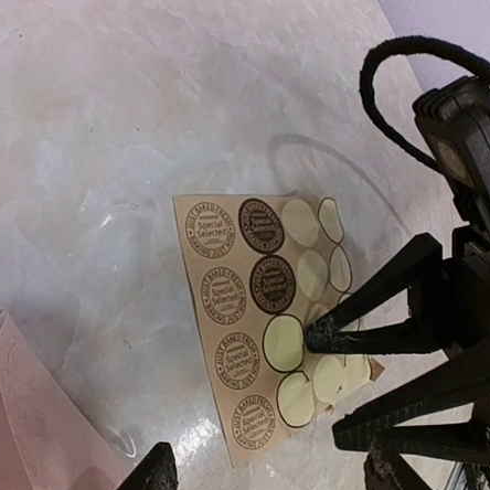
**Question:** Does the small round tan sticker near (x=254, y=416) lie more than 3 cm away from the gripper's fingertips in a direct line? Return a boolean.
**Answer:** true

**Question:** With the envelope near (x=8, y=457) as the reference, is the small round tan sticker to its left or right in the image?
**Answer:** right

**Question:** would the small round tan sticker travel farther from the camera or closer to it on its way to the envelope?
**Answer:** closer

